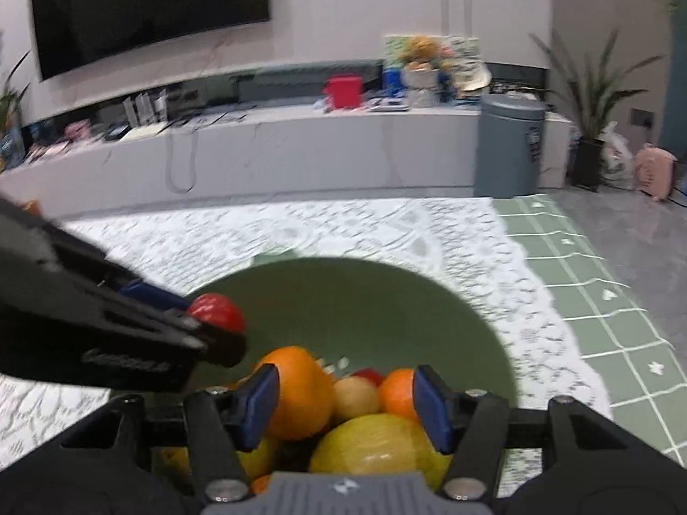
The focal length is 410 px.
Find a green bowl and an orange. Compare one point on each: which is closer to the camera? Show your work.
Green bowl: pixel (381, 317), depth ≈ 26.3 cm
Orange: pixel (306, 397), depth ≈ 17.9 cm
Depths: 17.9 < 26.3
Answer: orange
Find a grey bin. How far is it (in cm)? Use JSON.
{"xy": [510, 124], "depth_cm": 119.4}
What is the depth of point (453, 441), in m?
0.091
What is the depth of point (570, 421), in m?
0.077
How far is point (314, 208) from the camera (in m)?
0.515
